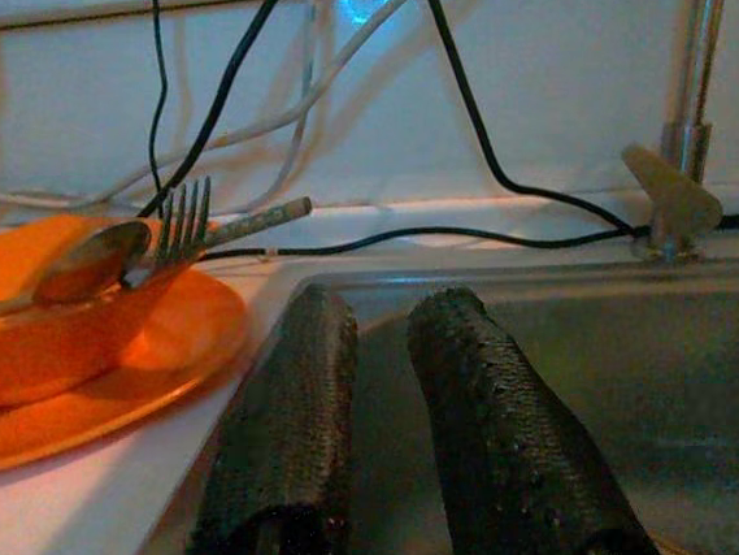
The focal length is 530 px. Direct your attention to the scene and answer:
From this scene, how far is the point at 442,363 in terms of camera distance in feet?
0.280

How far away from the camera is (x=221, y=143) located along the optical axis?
1.229ft

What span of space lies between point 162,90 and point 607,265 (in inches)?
13.48

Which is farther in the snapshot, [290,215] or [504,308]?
[504,308]

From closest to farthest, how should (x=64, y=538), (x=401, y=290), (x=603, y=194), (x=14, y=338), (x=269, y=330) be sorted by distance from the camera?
(x=64, y=538), (x=14, y=338), (x=269, y=330), (x=401, y=290), (x=603, y=194)

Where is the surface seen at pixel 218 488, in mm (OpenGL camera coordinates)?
(-18, -25, -60)

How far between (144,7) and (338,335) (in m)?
0.373

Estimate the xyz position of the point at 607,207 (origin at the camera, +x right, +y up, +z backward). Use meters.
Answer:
(0.175, 0.052, -0.389)

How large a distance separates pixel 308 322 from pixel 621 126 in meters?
0.359

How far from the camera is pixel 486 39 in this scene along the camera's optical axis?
0.358m

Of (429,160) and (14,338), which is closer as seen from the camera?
(14,338)

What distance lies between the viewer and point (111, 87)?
38.7 centimetres

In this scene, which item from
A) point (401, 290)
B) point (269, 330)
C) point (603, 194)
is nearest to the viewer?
point (269, 330)

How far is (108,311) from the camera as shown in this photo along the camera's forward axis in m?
0.208

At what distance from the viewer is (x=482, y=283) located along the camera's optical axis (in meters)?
0.345

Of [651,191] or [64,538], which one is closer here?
[64,538]

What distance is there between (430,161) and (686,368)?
0.223 metres

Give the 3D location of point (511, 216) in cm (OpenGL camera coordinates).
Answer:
(10.7, 4.7, -40.0)

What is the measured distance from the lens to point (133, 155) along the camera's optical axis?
15.93 inches

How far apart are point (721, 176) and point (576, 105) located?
0.129 meters

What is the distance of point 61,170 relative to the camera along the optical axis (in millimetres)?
420

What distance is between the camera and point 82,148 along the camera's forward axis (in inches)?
16.14

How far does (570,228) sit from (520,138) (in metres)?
0.078
